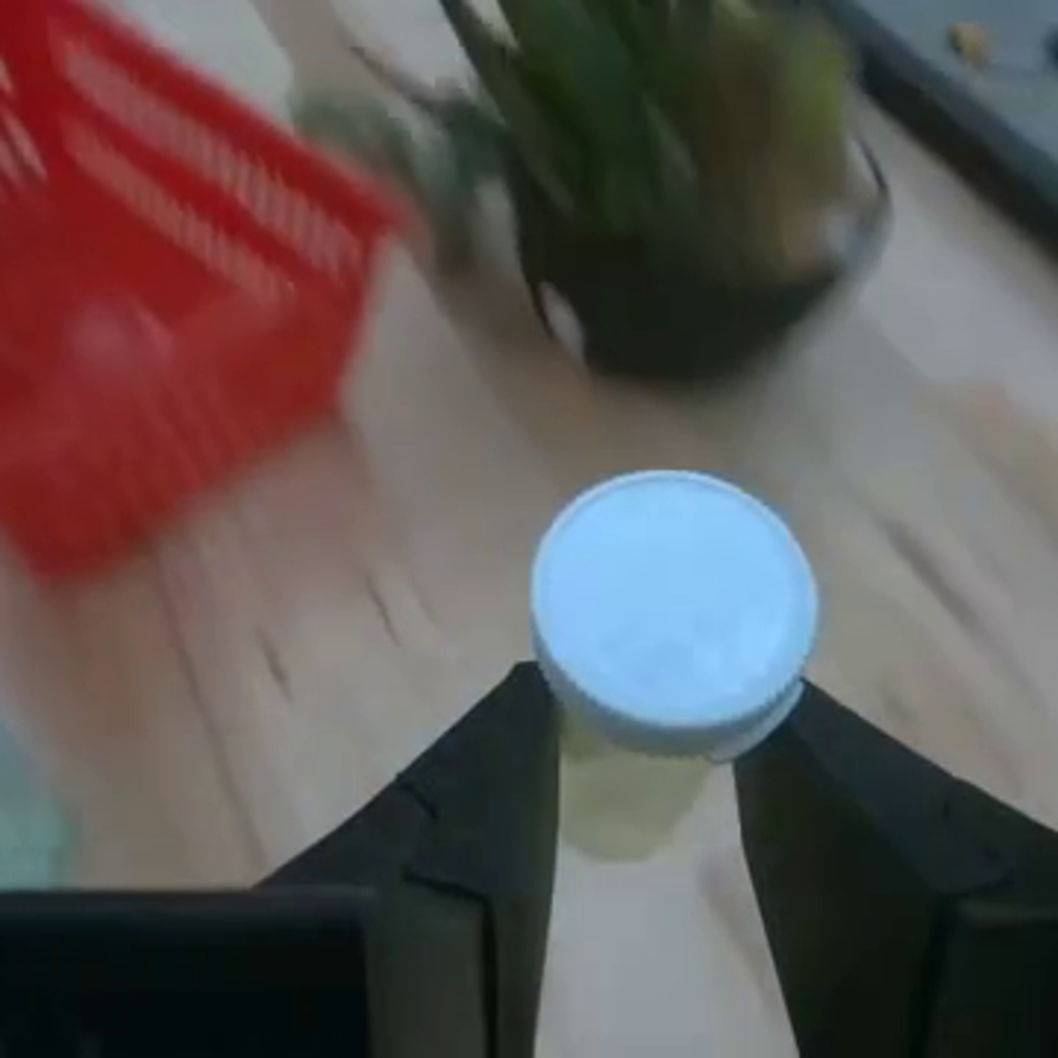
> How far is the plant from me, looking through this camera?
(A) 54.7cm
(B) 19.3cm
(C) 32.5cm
(B)
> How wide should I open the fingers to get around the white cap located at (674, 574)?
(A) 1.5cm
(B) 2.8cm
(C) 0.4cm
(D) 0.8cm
(B)
